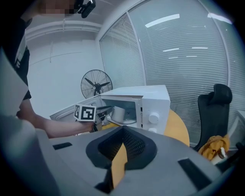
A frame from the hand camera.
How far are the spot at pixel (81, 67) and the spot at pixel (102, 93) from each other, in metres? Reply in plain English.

Around 1.395 meters.

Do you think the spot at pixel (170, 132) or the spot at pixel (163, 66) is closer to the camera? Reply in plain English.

The spot at pixel (170, 132) is nearer.

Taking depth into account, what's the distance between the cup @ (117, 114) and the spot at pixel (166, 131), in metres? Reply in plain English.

Around 0.327 meters.

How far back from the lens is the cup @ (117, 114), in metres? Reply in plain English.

The camera is 0.333 meters from the cup @ (117, 114).

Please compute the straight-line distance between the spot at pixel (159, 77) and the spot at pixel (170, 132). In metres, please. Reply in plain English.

About 0.631 meters apart.

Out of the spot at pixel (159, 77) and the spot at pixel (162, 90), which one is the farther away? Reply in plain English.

The spot at pixel (159, 77) is deeper.

